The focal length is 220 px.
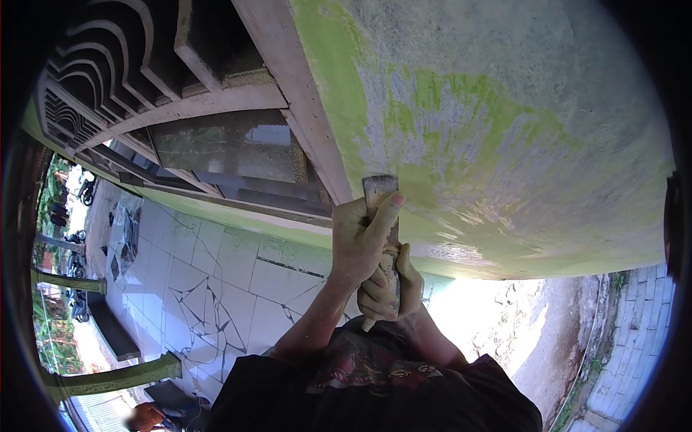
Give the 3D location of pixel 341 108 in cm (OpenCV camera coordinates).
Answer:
(-0.2, -7.9, 13.3)

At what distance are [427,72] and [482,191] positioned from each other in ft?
0.487

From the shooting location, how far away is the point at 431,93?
100 millimetres

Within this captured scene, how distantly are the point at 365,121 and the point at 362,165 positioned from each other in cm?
7.2

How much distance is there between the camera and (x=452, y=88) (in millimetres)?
91

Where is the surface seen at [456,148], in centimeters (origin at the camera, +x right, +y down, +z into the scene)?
(8.3, -5.8, 14.2)

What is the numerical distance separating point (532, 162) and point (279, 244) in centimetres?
218.6

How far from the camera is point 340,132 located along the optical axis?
164 millimetres

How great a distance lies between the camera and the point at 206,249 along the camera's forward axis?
223.4 cm

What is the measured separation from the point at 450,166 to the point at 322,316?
242 millimetres

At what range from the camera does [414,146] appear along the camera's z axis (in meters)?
0.157

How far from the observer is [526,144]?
10.4 centimetres

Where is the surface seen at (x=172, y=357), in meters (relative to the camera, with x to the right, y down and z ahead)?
(-2.489, 1.896, 2.036)

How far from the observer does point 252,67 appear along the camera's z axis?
132mm

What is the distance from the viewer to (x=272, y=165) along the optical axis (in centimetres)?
31.5

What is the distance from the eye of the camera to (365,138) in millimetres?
166

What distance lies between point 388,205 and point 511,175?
0.127m
